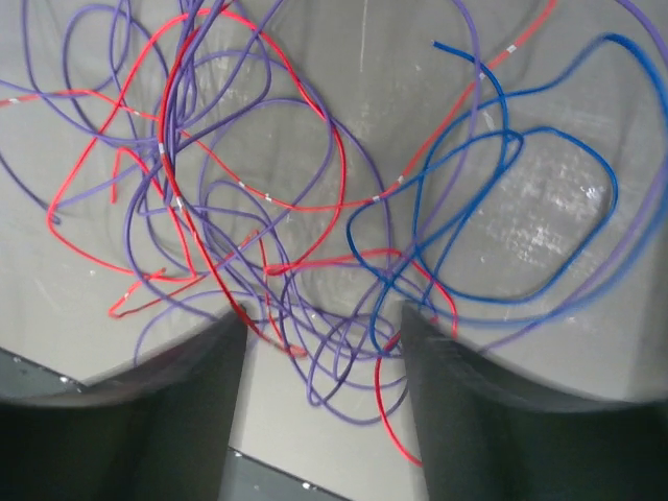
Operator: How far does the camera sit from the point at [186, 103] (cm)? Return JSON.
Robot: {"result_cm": 20.9}
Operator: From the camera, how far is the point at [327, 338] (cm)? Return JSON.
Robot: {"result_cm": 23.9}
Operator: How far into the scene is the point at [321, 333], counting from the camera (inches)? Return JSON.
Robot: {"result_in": 9.4}
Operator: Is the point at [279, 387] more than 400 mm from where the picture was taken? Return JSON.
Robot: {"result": false}
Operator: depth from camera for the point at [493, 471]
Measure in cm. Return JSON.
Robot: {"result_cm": 6.2}
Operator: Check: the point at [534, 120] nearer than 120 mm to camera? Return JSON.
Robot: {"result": false}
